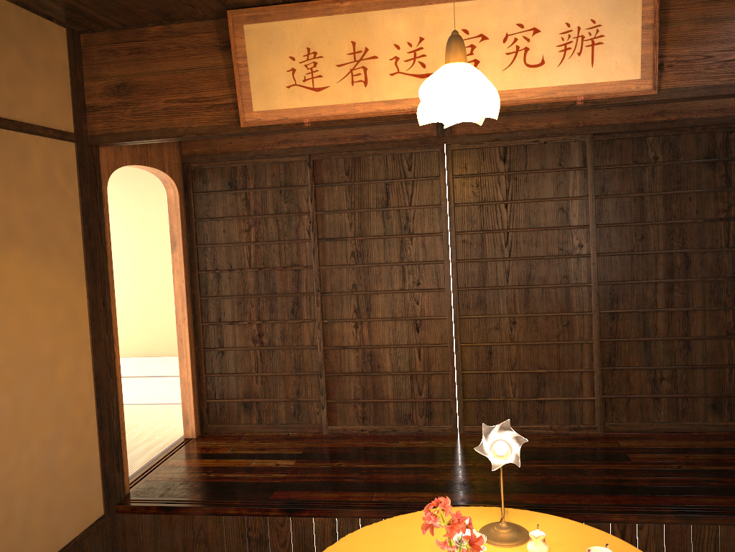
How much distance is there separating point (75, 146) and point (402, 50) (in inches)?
69.9

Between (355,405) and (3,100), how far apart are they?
113 inches

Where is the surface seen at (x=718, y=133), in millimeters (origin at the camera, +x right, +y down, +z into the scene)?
(2263, -799, 4099)

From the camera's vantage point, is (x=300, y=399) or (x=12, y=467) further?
(x=300, y=399)

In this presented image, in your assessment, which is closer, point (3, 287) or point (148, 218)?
point (3, 287)

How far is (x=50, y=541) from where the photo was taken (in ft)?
9.91

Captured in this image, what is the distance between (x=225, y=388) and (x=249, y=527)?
4.70 ft

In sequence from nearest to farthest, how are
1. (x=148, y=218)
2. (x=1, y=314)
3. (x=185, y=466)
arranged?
(x=1, y=314) < (x=185, y=466) < (x=148, y=218)

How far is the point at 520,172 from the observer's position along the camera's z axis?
4.24 meters

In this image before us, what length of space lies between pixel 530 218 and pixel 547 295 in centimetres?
53

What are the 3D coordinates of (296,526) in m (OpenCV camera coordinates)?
(-0.38, 1.44, 3.40)

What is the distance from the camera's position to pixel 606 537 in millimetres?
2428

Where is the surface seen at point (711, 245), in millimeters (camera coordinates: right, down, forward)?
(2243, -79, 4147)

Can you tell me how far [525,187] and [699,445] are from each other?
1957 millimetres

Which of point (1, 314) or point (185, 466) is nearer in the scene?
point (1, 314)

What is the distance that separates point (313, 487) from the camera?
3.65 meters

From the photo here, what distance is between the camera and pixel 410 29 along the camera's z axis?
3.07 metres

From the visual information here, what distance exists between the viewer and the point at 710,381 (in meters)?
4.20

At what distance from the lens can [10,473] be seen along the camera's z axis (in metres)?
2.78

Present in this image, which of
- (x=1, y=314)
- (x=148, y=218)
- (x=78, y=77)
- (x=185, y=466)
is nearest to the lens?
(x=1, y=314)

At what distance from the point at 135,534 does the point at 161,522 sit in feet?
0.58

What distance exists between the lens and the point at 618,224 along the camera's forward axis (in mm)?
4214

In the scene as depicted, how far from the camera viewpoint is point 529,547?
90.8 inches
